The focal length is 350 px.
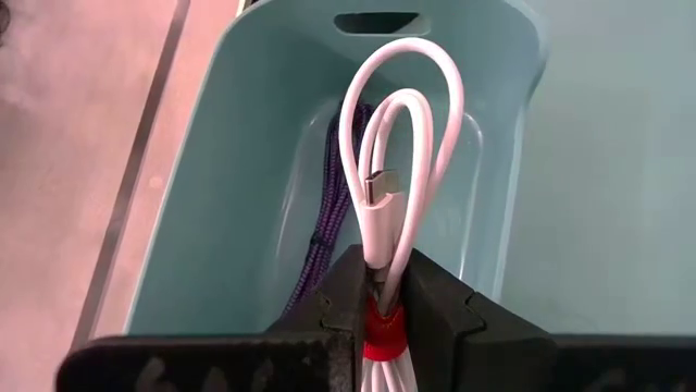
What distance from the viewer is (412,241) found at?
93 millimetres

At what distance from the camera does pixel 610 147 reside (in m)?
0.174

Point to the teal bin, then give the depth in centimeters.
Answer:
(250, 131), 19.5 centimeters

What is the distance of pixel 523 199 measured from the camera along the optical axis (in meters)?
0.180

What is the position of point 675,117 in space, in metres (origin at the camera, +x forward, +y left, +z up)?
(0.168, -0.157, 0.040)

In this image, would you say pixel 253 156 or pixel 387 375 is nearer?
pixel 387 375

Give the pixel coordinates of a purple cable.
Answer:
(326, 218)

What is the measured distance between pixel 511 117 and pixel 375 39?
0.080 metres

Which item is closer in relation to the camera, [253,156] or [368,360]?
[368,360]

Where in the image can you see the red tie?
(381, 327)

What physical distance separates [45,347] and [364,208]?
176.2cm

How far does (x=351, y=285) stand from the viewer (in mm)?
77

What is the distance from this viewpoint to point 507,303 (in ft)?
0.561

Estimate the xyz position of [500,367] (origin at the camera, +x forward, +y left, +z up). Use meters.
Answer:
(0.048, -0.021, -0.023)

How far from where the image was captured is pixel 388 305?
3.62 inches

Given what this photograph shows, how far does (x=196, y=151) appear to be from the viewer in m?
0.169

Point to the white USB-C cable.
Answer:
(397, 163)

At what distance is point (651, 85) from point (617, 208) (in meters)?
0.066

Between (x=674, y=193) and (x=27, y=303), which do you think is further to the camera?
(x=27, y=303)

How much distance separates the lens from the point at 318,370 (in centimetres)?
3.6

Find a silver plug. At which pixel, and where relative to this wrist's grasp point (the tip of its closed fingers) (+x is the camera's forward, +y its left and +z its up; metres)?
[381, 190], offset (-0.014, 0.002, 0.022)

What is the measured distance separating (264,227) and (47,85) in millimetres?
2059
